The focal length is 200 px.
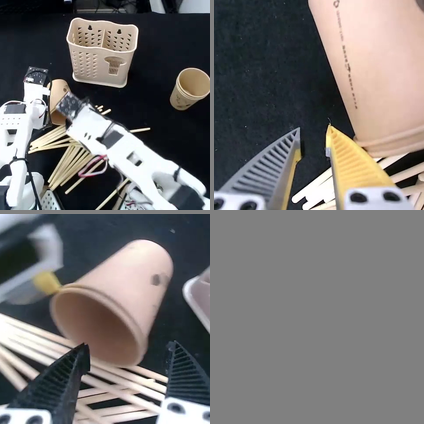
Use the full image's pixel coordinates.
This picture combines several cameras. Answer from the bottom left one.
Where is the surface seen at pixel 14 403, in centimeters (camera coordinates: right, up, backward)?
(-3.7, -3.4, -8.1)

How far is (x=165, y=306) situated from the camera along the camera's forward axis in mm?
200

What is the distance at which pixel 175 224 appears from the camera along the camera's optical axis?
0.236 metres

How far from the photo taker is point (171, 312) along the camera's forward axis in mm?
199

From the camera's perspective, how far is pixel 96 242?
0.209 meters

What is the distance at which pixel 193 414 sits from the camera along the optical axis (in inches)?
2.92

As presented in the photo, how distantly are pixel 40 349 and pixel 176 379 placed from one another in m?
0.113

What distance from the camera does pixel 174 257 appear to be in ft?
0.723

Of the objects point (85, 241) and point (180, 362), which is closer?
point (180, 362)

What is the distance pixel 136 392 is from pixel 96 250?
0.143m

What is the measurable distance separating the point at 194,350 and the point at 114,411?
0.307ft

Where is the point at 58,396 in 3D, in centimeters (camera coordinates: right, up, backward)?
(-2.0, -3.4, -8.7)

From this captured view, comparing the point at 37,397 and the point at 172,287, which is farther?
the point at 172,287

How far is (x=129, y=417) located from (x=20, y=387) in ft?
0.292

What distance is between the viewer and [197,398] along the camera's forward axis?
0.273 feet

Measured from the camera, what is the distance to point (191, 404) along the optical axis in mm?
78

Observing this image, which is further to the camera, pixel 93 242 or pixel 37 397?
pixel 93 242

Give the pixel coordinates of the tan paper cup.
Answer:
(114, 319)
